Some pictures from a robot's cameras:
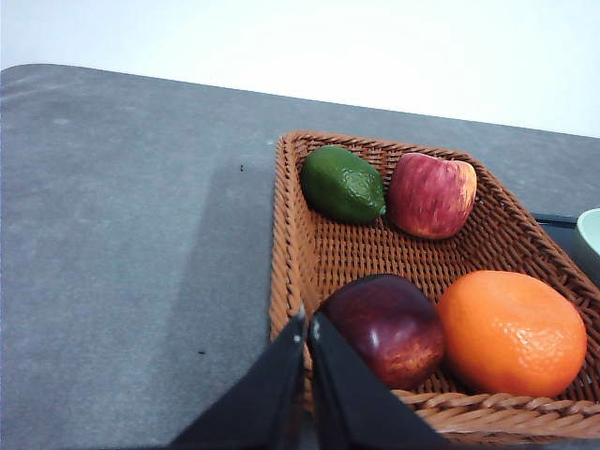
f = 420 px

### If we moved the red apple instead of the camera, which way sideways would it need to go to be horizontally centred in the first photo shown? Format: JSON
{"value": "left"}

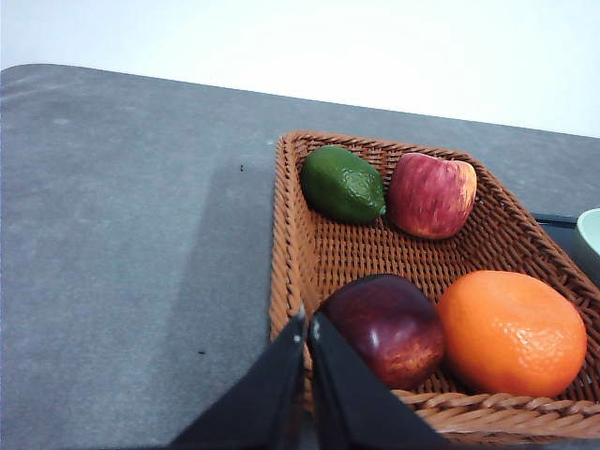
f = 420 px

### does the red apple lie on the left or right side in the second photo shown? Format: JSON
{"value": "right"}

